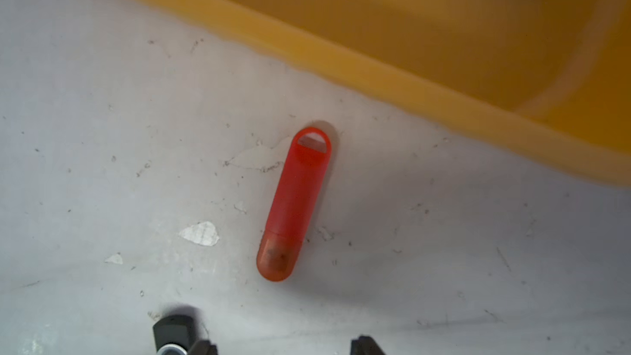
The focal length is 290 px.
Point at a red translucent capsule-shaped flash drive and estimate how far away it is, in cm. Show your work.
Pixel: (293, 204)
Opposite edges: (274, 198), (314, 210)
Span in the image = sqrt((314 - 274)^2 + (210 - 198)^2) = 42 px
Physical span: about 1.8 cm
Depth = focal length * physical span / span in the image = 290 * 1.8 / 42 = 12.4 cm
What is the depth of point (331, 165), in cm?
12.6
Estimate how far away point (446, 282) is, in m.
0.127
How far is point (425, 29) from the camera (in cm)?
11.3
